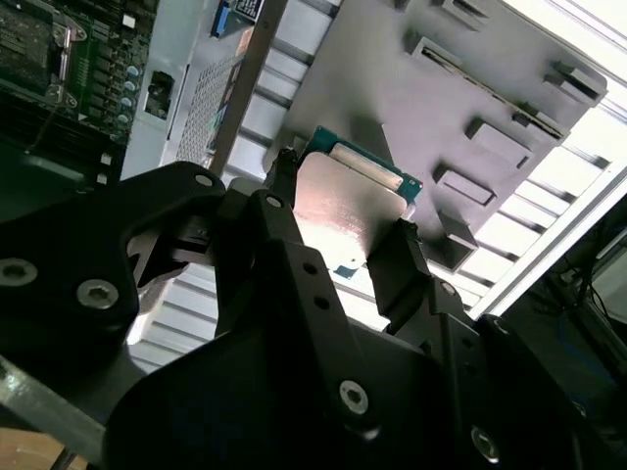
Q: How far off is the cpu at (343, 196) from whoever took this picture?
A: 14.4 centimetres
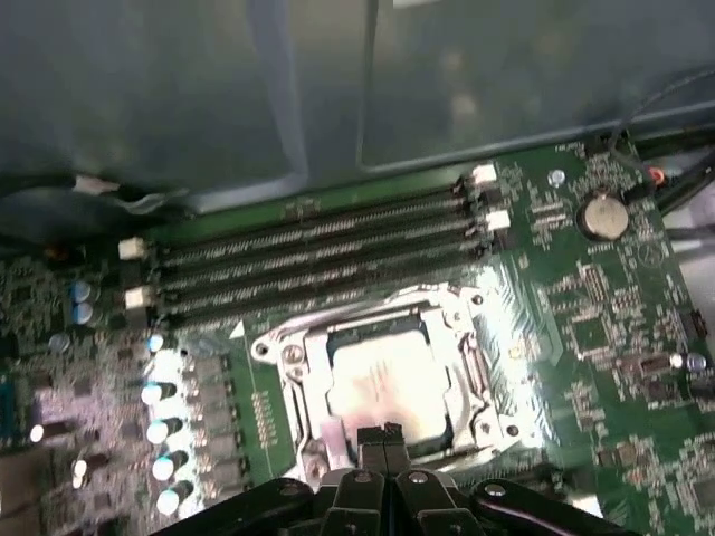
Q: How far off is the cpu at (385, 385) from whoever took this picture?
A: 17.7 centimetres
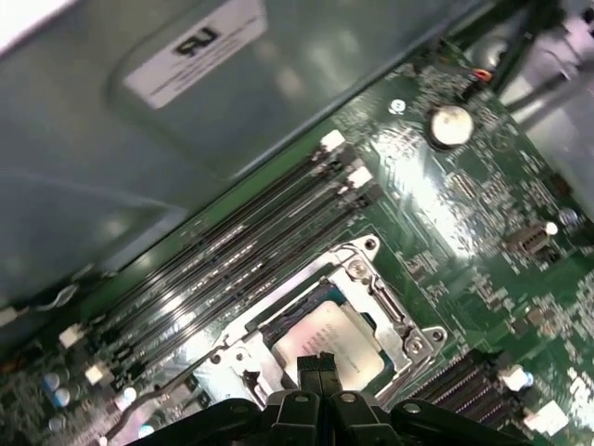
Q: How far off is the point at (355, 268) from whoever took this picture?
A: 17.6 centimetres
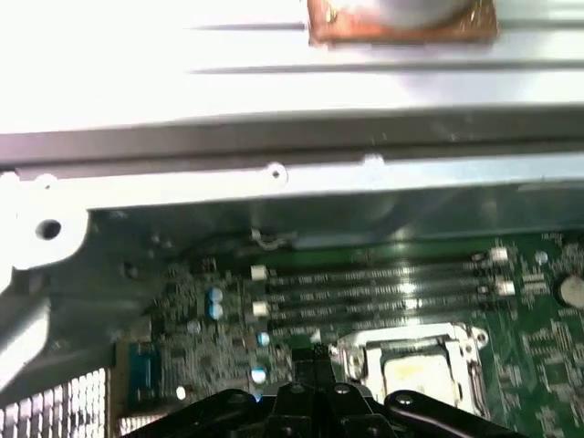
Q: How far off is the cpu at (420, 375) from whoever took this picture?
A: 20.9 centimetres
